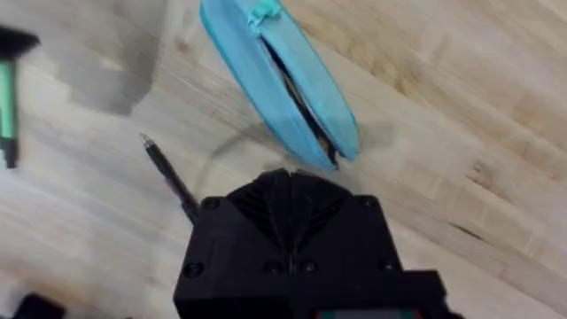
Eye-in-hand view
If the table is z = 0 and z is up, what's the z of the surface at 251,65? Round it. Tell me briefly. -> It's 5 cm up.
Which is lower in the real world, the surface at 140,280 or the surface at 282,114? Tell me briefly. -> The surface at 140,280 is lower.
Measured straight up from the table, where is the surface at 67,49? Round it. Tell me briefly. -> Its height is 0 cm.
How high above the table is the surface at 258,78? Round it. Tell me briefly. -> Its height is 5 cm.
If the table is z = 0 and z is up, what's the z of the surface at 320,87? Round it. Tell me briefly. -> Its height is 8 cm.
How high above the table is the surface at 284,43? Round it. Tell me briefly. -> Its height is 10 cm.
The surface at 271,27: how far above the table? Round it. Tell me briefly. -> Its height is 10 cm.
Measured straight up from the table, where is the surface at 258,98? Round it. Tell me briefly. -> It's 4 cm up.
